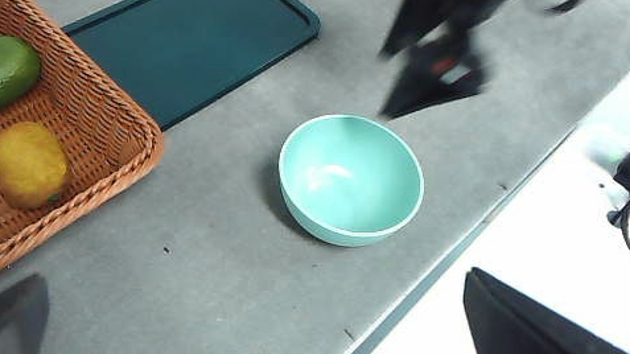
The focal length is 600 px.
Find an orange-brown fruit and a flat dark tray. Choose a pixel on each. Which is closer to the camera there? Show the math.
Orange-brown fruit: pixel (31, 164), depth ≈ 45.7 cm
Flat dark tray: pixel (197, 29), depth ≈ 64.3 cm
Depths: 45.7 < 64.3
Closer to the camera: orange-brown fruit
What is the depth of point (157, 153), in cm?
47.0
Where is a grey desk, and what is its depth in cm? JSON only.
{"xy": [171, 342], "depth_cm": 44.4}
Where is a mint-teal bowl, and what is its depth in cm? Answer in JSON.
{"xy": [334, 219], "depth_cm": 52.4}
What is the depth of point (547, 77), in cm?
66.7
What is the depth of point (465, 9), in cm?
43.5
